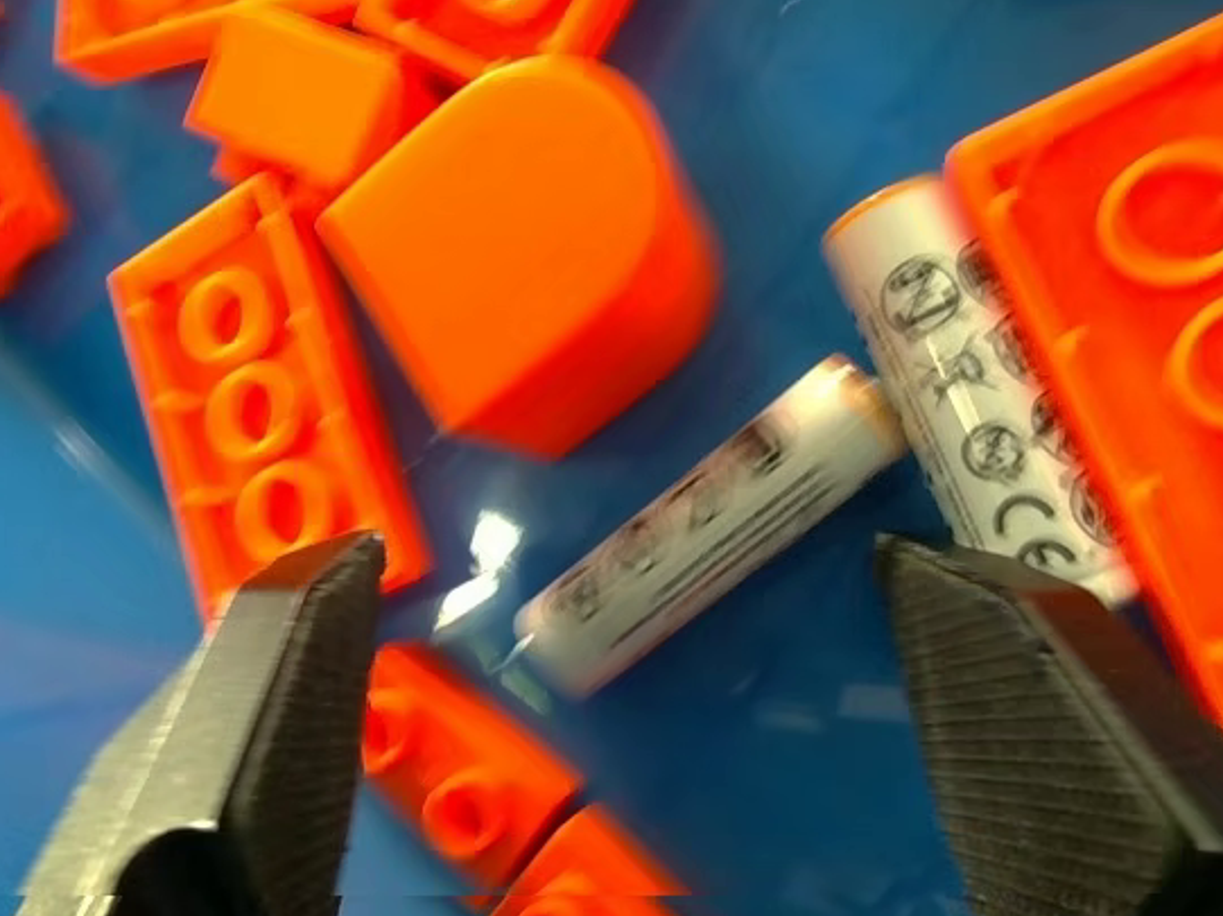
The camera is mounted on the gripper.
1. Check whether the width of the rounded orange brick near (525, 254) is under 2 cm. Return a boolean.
false
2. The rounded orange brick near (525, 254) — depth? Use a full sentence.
From where the picture was taken, the rounded orange brick near (525, 254) is about 9.3 cm away.
